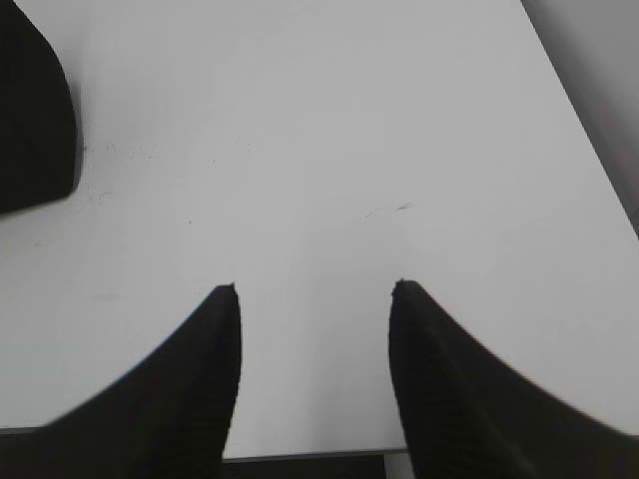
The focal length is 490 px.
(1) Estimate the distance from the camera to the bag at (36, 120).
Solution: 14.5 in
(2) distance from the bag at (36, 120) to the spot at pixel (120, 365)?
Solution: 7.6 in
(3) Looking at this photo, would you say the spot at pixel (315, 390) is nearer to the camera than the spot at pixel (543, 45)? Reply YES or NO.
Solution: YES
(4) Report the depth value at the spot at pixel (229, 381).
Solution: 4.1 in
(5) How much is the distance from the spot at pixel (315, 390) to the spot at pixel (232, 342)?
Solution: 9.1 in
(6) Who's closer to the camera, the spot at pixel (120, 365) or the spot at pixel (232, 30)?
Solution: The spot at pixel (120, 365)
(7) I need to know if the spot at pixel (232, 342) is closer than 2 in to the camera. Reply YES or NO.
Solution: NO
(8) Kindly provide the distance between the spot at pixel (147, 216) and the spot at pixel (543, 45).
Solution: 18.5 in
